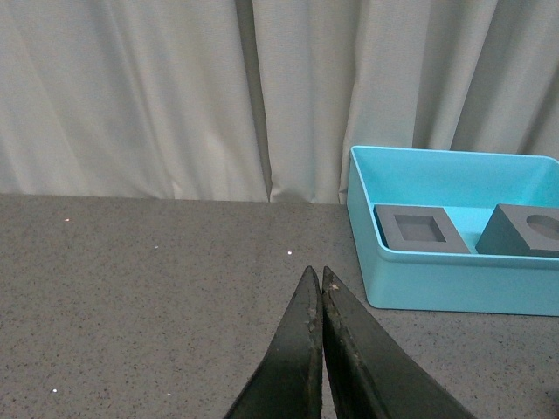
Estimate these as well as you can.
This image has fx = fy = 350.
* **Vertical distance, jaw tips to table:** 258 mm.
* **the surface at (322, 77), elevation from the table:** 205 mm.
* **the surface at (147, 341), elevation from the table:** 0 mm.
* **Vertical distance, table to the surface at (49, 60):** 220 mm.
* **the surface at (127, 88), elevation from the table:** 182 mm.
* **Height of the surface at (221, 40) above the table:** 251 mm.
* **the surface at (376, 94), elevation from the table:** 189 mm.
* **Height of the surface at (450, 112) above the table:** 166 mm.
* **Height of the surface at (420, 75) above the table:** 215 mm.
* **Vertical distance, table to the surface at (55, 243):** 0 mm.
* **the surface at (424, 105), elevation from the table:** 169 mm.
